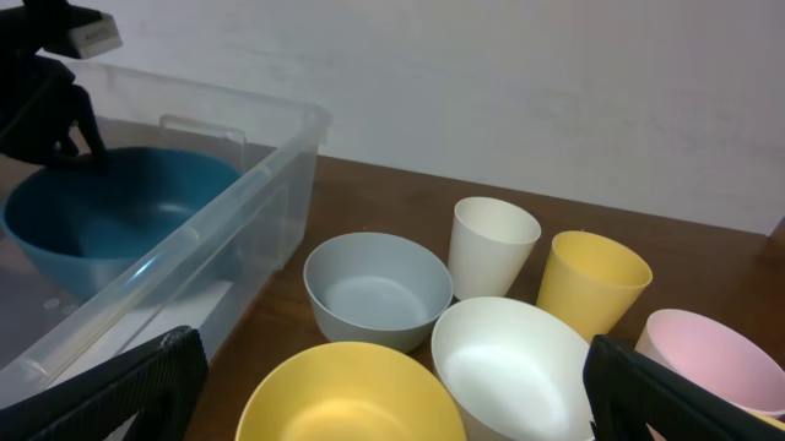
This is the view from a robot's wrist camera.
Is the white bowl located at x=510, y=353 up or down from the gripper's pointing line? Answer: Move down.
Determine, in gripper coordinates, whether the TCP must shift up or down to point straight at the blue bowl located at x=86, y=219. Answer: You'd move down.
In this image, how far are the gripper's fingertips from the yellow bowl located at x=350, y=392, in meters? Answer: About 0.188m straight-line.
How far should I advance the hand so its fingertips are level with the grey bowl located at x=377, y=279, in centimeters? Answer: Approximately 25.0cm.
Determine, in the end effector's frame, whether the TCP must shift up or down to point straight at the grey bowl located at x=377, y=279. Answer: Go down.
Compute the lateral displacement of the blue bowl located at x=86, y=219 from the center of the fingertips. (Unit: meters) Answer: 0.263m left, roughly.
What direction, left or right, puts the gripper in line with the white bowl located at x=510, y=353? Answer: I'm going with right.
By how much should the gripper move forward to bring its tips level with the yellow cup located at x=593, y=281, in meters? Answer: Looks like 0.175m.
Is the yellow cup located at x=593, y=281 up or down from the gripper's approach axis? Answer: Move the gripper down.
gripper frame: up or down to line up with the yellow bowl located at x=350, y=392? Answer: It's down.
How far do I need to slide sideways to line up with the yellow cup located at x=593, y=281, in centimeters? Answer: From here, 14.9cm right.
